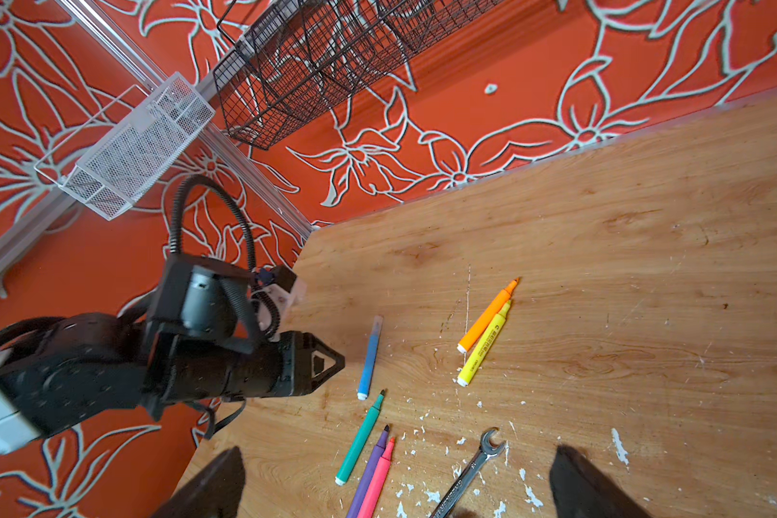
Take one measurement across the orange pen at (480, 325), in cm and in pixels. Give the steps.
Physical size ≈ 12.5 cm
Endpoints: (459, 351), (519, 278)
Size in pixels = sqrt((519 - 459)^2 + (351 - 278)^2) = 94 px
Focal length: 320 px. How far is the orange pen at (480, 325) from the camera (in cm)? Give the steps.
Depth = focal length * physical size / size in pixels = 320 * 12.5 / 94 = 42.6 cm
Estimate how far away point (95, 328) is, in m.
0.263
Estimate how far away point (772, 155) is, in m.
0.356
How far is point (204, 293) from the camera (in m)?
0.283
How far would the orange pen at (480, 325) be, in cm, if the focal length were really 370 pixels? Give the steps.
Depth = focal length * physical size / size in pixels = 370 * 12.5 / 94 = 49.2 cm
